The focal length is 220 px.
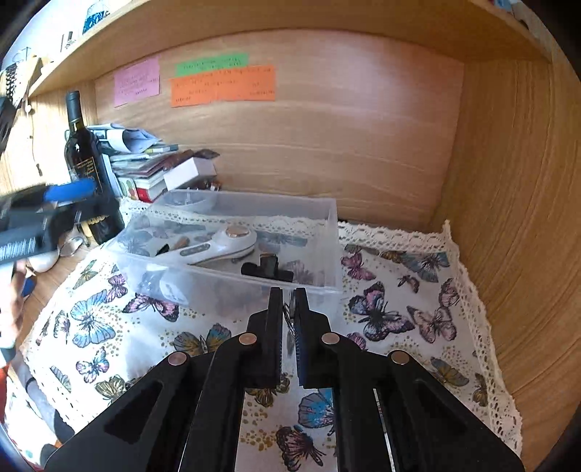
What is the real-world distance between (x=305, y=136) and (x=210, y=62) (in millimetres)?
221

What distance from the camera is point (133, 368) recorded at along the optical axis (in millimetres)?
162

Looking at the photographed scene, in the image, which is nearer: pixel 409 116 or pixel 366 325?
pixel 366 325

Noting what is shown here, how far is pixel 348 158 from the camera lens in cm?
35.3

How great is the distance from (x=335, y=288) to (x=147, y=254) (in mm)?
279

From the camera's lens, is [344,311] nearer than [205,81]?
Yes

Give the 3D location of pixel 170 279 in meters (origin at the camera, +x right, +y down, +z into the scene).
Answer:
(-0.113, 0.038, 0.199)

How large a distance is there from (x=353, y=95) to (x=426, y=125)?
0.132m

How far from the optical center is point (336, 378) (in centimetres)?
6.3

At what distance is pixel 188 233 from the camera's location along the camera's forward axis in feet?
1.140

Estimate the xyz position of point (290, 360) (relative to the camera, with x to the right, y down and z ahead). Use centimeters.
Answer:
(0.5, 11.4, 19.1)

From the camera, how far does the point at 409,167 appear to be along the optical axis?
33.3 centimetres

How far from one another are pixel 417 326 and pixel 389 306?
4.4 cm

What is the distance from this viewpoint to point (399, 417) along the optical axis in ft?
0.143

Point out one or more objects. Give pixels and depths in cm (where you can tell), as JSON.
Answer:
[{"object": "clear plastic bin", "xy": [329, 218]}, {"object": "butterfly-print cloth", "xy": [396, 309], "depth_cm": 23.4}, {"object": "wooden side wall", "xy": [516, 218]}, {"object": "dark wine bottle", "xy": [89, 171]}]

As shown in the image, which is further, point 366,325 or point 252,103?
point 252,103

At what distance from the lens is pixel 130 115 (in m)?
0.354

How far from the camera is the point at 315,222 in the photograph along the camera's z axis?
344mm
